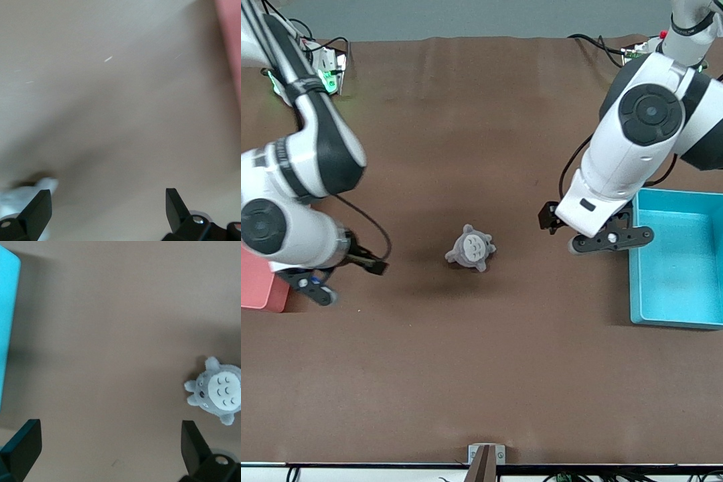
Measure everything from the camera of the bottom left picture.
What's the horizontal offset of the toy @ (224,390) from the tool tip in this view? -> Right: 17.1cm.
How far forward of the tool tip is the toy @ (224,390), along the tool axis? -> Approximately 22.5cm.
